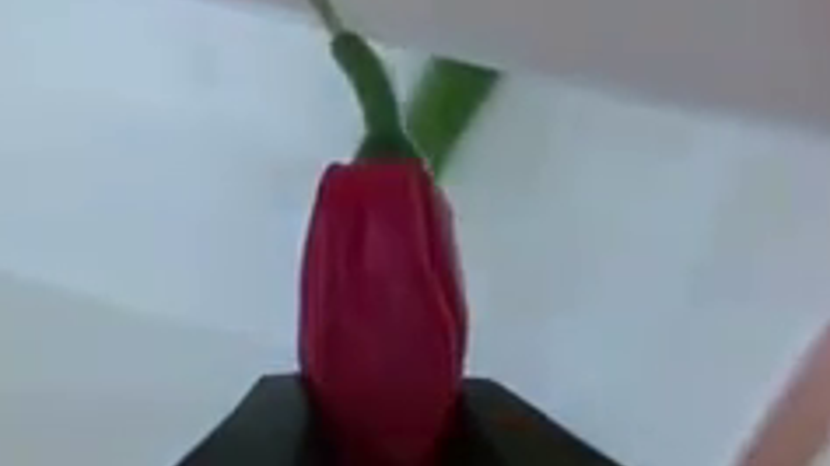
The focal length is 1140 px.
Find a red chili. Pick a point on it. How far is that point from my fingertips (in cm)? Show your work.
Where the fingertips would meet: pixel (382, 437), depth ≈ 11.0 cm
Red chili: pixel (379, 313), depth ≈ 9.6 cm
Forward = object depth - fingertip depth = 9.6 - 11.0 = -1.4 cm
Right of the fingertips ≈ -0.1 cm
Down from the fingertips ≈ -1.3 cm
Distance = sqrt(forward^2 + right^2 + down^2) = sqrt((-1.4)^2 + (-0.1)^2 + (-1.3)^2) = 1.9 cm
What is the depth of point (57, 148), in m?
0.229
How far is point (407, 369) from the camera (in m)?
0.096
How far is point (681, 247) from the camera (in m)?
0.207
